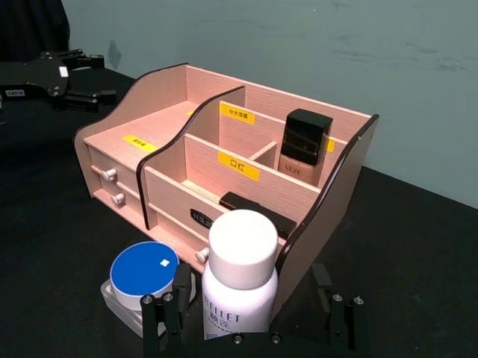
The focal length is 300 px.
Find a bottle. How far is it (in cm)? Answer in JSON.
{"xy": [306, 133], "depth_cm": 26.3}
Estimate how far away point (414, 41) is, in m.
0.377
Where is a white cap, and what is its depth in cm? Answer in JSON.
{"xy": [243, 235], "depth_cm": 15.0}
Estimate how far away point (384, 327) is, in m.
0.262
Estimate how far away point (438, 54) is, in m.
0.368
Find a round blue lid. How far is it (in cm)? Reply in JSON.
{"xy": [143, 270], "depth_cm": 23.3}
